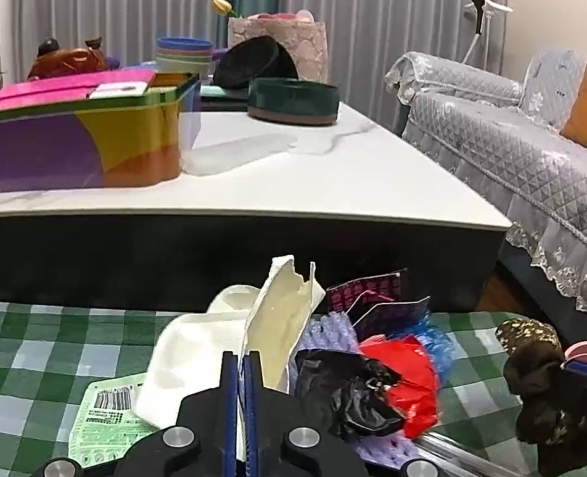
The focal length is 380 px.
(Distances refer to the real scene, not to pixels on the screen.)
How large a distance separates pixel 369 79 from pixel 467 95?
644 millimetres

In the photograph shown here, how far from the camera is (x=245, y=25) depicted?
0.710 meters

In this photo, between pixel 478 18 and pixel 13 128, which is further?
pixel 478 18

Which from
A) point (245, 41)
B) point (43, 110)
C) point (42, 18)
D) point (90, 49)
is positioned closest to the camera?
point (43, 110)

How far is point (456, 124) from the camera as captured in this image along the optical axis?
4.012ft

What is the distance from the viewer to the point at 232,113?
581 mm

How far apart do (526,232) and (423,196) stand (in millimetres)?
742

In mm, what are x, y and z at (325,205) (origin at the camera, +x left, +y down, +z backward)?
(-25, -25, -287)

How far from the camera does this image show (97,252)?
0.867ft

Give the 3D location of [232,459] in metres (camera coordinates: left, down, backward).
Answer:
(0.012, 0.048, -0.072)

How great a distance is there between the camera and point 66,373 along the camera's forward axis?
0.757 feet

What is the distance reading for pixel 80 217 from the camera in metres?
0.248

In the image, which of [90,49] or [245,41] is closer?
[90,49]

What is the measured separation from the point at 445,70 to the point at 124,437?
1.808 metres

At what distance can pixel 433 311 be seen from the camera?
0.340 meters

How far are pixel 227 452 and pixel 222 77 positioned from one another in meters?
0.685

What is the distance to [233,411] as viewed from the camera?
0.285ft

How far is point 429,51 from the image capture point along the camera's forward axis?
6.541 feet

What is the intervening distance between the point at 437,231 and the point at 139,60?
78.78 inches

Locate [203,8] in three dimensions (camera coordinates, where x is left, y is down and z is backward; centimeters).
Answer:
(43.0, -122.7, -170.3)

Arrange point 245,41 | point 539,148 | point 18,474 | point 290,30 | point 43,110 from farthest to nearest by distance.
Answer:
point 539,148 → point 290,30 → point 245,41 → point 43,110 → point 18,474

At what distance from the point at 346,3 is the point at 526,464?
7.164 ft

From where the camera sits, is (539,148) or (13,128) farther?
(539,148)
